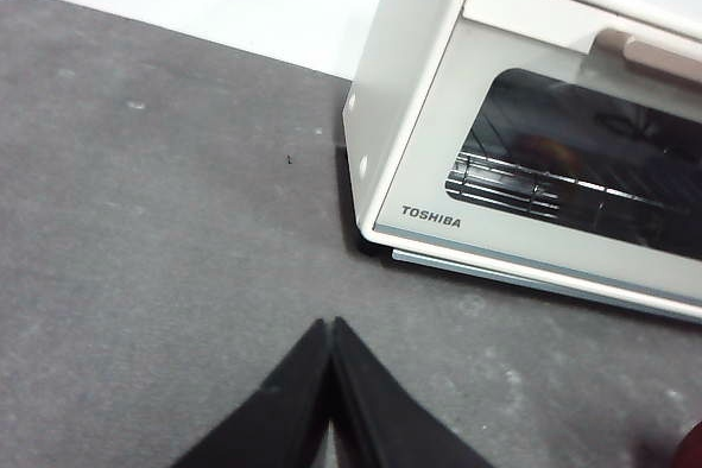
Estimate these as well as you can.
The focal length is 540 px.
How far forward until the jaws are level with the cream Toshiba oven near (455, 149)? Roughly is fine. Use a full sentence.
Only counting the approach direction, the cream Toshiba oven near (455, 149) is forward of the fingertip plane by 21 cm.
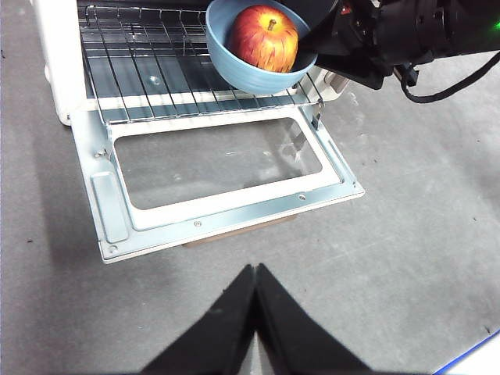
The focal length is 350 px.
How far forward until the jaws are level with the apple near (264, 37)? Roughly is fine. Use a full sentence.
Only counting the approach direction, the apple near (264, 37) is forward of the fingertip plane by 26 cm.
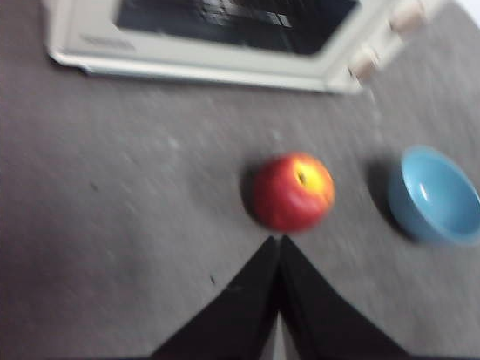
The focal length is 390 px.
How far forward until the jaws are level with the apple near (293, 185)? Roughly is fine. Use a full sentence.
Only counting the approach direction, the apple near (293, 185) is forward of the fingertip plane by 21 cm.
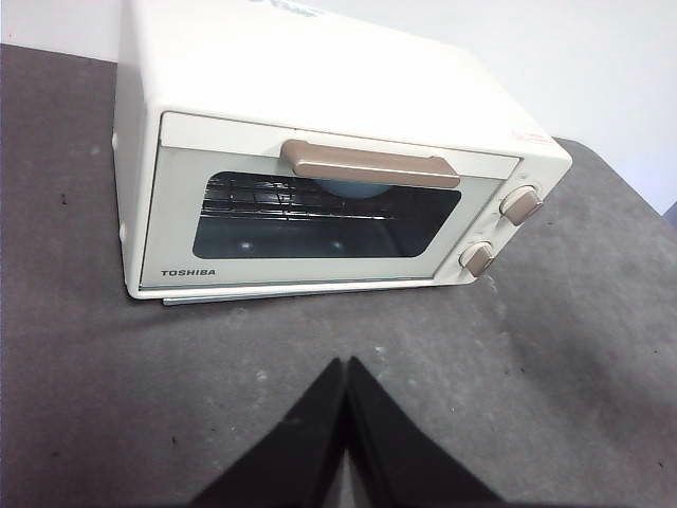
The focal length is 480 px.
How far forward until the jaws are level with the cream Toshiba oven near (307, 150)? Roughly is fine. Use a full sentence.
Only counting the approach direction, the cream Toshiba oven near (307, 150) is forward of the fingertip plane by 21 cm.
